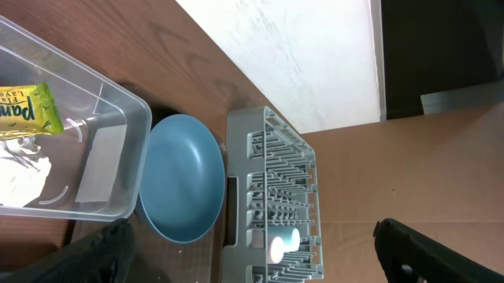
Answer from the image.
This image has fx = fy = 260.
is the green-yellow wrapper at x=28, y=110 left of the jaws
yes
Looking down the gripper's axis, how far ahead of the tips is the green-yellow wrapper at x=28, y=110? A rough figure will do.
6 in
